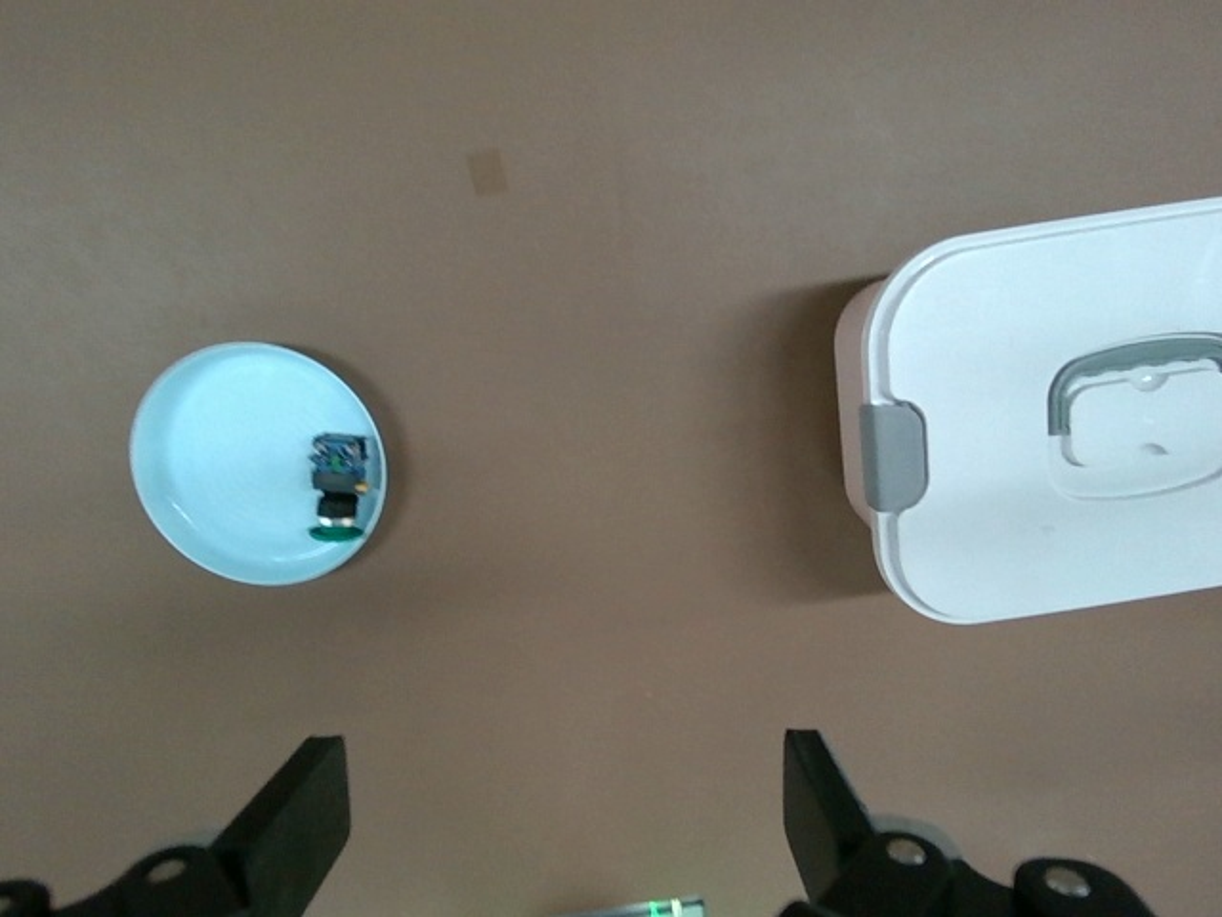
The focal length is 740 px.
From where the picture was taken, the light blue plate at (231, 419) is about 558 millimeters away.
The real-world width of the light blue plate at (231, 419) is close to 189 millimeters.
